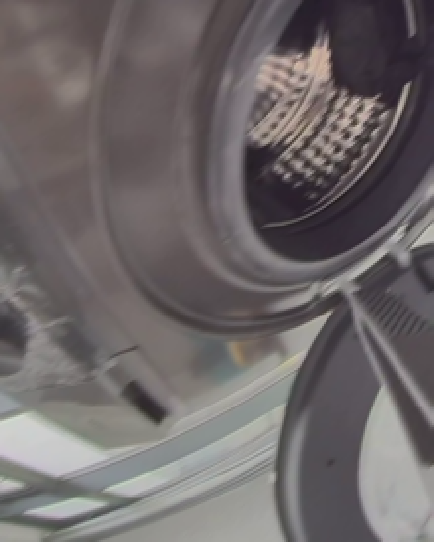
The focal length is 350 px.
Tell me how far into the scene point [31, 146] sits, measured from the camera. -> 136 mm
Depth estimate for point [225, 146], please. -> 195 mm
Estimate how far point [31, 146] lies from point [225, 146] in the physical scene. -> 108 mm
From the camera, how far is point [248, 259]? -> 280 mm
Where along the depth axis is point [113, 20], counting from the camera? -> 114 mm
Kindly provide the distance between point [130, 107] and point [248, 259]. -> 160 mm
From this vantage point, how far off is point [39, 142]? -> 137 mm
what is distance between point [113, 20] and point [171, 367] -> 286 mm
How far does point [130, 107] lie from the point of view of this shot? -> 149 mm
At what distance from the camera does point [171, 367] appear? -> 330 mm
